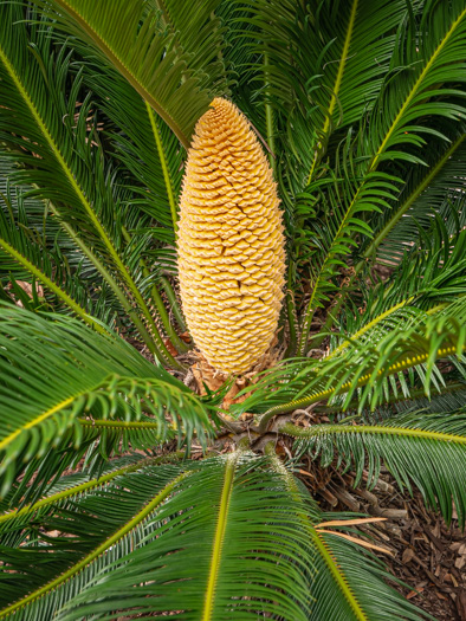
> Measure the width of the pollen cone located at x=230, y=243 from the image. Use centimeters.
The pollen cone located at x=230, y=243: about 17.8 cm.
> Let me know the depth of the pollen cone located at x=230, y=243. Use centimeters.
116.6 cm, roughly.
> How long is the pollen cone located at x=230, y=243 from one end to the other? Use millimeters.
It's about 469 mm long.
